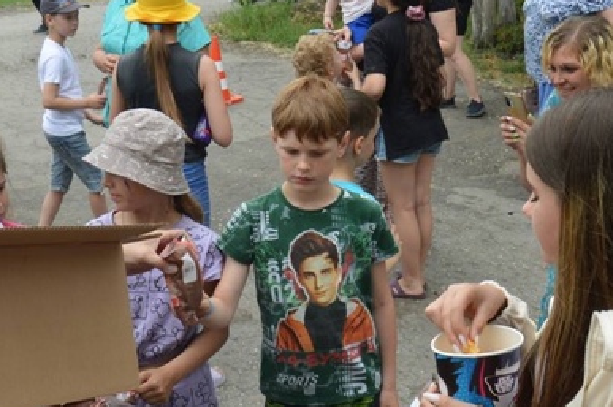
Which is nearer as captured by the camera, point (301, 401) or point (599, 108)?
point (599, 108)

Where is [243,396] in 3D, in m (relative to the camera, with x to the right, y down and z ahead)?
(-0.32, 0.99, 5.09)

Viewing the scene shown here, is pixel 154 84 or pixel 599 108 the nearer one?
pixel 599 108

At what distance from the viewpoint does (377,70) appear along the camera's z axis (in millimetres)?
5813

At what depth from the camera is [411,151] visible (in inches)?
229

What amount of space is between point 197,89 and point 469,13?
8086 mm

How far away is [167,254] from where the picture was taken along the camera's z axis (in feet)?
8.72

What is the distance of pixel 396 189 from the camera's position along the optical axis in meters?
5.95

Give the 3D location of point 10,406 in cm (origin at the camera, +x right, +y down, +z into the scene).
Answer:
(-57, 39, 192)

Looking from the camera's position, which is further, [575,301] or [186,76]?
[186,76]

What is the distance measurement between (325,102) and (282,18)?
12349 mm

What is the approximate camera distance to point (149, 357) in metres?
3.00

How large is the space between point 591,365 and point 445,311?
0.40m

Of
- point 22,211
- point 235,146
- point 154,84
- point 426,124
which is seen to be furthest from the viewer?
point 235,146

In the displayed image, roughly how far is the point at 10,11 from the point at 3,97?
7.46m

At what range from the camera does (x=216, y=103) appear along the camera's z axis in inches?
195

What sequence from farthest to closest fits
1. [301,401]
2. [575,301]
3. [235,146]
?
[235,146], [301,401], [575,301]

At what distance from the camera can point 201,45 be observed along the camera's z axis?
17.3 feet

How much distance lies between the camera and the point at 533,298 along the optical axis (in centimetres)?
613

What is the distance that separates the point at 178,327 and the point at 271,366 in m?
0.35

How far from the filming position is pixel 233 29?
592 inches

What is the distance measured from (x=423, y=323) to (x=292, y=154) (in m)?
2.82

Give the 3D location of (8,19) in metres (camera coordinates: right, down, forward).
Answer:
(-5.19, -3.18, 17.79)
